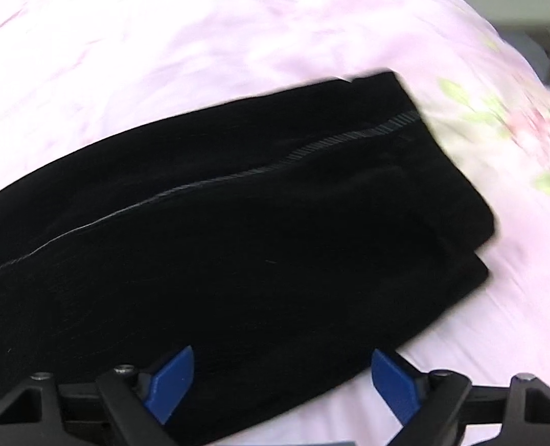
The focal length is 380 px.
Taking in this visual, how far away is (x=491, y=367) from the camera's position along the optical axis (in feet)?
0.508

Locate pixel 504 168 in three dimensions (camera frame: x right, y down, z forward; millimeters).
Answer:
(145, -38, 209)

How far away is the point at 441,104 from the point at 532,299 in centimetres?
14.8

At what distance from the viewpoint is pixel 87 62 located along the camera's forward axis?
0.341 metres

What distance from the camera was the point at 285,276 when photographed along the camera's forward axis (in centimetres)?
19.3

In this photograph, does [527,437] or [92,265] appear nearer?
[527,437]

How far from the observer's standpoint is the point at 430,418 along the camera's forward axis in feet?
0.215

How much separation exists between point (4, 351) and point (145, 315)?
12.0 cm

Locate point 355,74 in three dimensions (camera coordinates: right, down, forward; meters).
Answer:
(0.059, -0.112, 0.263)

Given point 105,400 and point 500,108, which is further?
point 500,108

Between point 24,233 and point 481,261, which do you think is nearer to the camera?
point 481,261

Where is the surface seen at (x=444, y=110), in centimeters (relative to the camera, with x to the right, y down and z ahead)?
(11.8, -8.1, 24.0)

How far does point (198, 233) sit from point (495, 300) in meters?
0.166

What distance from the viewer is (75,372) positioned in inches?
7.48

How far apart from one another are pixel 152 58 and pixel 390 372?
0.989ft

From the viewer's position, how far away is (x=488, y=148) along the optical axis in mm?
219

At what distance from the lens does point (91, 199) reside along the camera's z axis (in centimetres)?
22.9

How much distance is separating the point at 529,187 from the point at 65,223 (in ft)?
0.987

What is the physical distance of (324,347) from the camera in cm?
17.5

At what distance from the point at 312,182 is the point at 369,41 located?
0.153 m

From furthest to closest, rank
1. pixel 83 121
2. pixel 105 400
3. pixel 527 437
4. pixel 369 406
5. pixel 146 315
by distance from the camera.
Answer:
pixel 83 121, pixel 146 315, pixel 369 406, pixel 105 400, pixel 527 437

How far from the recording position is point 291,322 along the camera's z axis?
0.601ft

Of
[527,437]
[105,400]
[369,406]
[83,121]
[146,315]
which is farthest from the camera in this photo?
[83,121]
